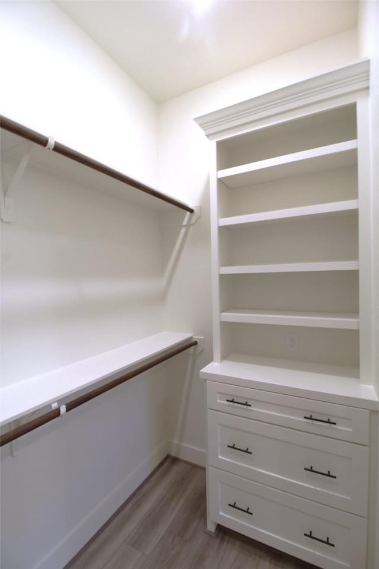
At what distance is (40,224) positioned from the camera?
1.21 metres

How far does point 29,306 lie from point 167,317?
109 cm

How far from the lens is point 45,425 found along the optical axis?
3.95 feet

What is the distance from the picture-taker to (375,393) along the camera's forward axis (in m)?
1.14

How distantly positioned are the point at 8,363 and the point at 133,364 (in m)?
0.54

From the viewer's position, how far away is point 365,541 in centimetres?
110

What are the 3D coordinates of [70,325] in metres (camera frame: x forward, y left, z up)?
(1.34, 0.62, -0.21)

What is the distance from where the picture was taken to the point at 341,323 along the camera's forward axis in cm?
126

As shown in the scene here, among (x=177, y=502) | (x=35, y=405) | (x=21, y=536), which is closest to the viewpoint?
(x=35, y=405)

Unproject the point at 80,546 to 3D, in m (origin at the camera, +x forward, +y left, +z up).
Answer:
(1.34, 0.57, -1.36)

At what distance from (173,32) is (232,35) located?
34cm

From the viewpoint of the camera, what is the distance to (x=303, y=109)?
1322 mm

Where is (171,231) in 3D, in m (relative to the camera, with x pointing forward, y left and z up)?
(2.05, 0.14, 0.42)

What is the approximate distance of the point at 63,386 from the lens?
1058mm

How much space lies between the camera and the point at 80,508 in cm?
136

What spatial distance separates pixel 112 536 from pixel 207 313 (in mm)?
1385

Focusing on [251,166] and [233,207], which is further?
[233,207]

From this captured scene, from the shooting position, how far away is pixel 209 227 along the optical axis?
1.90m

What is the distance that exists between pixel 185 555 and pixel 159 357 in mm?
991

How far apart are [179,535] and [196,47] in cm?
283

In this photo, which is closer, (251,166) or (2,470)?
(2,470)

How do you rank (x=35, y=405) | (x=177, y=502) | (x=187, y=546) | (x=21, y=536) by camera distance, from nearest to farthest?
(x=35, y=405)
(x=21, y=536)
(x=187, y=546)
(x=177, y=502)

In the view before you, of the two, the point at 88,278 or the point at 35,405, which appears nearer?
the point at 35,405
